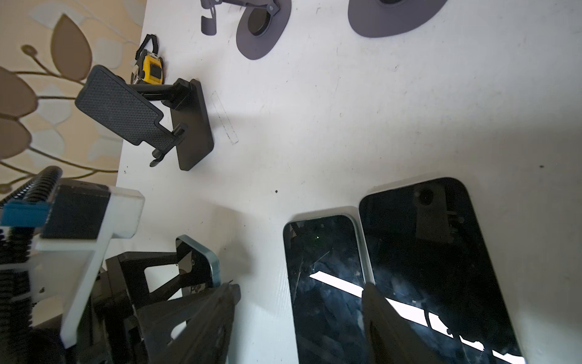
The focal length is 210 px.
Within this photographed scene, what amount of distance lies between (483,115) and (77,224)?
0.27m

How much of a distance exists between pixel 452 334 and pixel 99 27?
72.0 cm

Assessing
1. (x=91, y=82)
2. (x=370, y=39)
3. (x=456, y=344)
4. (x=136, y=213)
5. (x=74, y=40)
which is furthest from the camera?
(x=74, y=40)

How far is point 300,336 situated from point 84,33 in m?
0.65

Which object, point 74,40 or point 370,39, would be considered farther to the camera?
point 74,40

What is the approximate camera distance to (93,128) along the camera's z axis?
1.521 ft

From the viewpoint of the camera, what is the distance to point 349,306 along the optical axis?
0.16 m

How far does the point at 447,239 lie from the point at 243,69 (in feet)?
0.87

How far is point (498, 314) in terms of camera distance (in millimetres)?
115

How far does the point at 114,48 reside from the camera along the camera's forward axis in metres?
0.47

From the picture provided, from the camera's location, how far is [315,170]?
195mm

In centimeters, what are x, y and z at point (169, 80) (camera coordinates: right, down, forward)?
(-21.2, -16.7, 36.5)

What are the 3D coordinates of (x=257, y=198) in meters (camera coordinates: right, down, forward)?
(-0.036, 0.016, 0.231)

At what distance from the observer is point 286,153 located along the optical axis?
0.21m

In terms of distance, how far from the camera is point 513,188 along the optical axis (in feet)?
0.40

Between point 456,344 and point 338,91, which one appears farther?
point 338,91

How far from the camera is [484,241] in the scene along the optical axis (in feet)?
0.39

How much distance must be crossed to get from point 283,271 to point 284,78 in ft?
0.62

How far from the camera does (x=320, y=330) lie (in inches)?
6.82

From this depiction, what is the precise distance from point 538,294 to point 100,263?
264 millimetres

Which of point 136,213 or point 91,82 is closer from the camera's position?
point 136,213

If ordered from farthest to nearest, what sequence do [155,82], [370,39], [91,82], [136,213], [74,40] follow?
[74,40]
[155,82]
[91,82]
[370,39]
[136,213]

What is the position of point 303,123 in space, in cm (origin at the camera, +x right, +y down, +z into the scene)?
(1.3, -5.5, 20.6)
